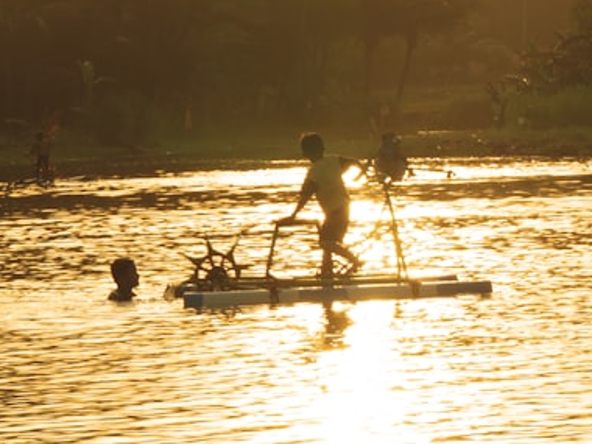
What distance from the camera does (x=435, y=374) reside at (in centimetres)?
1936

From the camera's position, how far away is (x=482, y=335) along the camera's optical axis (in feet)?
73.4

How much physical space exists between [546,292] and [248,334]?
5511 millimetres

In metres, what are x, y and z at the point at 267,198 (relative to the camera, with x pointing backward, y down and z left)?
(-50.68, -0.57, 0.71)

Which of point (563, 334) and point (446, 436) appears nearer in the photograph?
point (446, 436)

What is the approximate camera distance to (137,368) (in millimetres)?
20317

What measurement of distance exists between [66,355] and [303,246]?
15568mm

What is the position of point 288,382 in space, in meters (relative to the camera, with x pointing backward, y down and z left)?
(-19.05, 1.48, 0.06)

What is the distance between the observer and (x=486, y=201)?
48.0 metres

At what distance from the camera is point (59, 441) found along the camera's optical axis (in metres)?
16.2

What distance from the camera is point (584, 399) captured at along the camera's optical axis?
17.5m

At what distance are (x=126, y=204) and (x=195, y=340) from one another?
27.2 meters

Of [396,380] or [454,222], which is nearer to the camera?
[396,380]

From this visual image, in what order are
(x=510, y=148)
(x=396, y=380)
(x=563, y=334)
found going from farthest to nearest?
(x=510, y=148), (x=563, y=334), (x=396, y=380)

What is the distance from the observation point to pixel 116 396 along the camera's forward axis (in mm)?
18475

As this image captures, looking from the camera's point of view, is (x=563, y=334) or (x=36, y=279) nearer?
(x=563, y=334)

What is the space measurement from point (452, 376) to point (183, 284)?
791 cm

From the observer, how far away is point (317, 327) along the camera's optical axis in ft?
77.4

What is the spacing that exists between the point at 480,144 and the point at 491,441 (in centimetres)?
6409

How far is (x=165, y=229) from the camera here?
1592 inches

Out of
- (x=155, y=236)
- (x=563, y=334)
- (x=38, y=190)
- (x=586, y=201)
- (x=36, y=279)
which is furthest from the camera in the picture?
(x=38, y=190)

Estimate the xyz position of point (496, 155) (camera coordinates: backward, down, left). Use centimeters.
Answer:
(-7417, -241, -721)

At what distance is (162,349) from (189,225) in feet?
65.7
